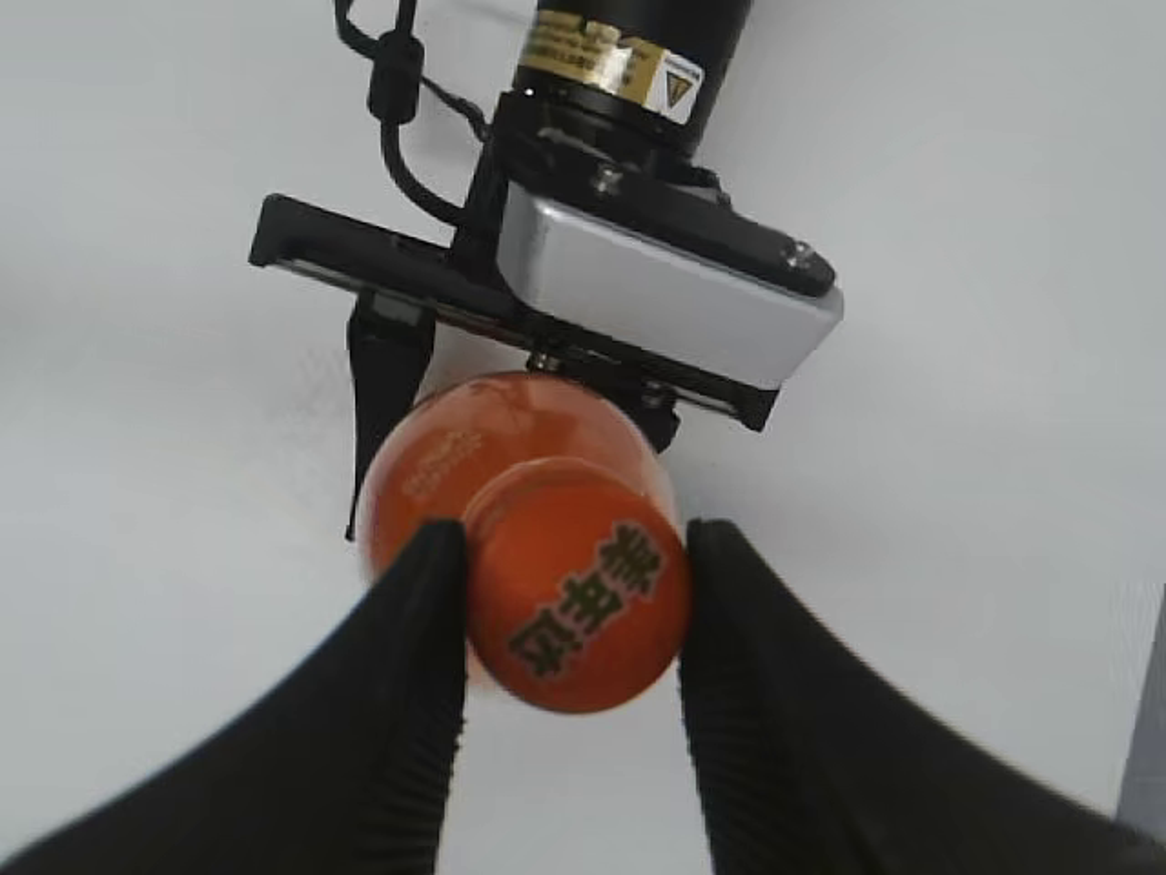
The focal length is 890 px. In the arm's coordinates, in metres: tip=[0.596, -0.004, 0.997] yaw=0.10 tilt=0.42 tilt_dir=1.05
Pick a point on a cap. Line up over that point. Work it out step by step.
Cap: pixel (578, 611)
Where the gripper would land: (578, 594)
Error right in the picture ≈ -0.004 m
Error up in the picture ≈ 0.002 m
Picture right, in the arm's axes = (cos(yaw), sin(yaw)) = (cos(0.10), sin(0.10)) = (0.995, 0.100)
Picture up, in the arm's axes = (-sin(yaw), cos(yaw)) = (-0.100, 0.995)
Move = error right × picture right + error up × picture up = -0.004 × (0.995, 0.100) + 0.002 × (-0.100, 0.995) = (-0.004, 0.002) m
Target = tip + move = (0.596, -0.004) + (-0.004, 0.002) = (0.592, -0.002) m
Distance to move = √((-0.004)² + 0.002²) = 0.004 m
Lined up before moving (within 0.02 m)? 0.004 < 0.02, so yes
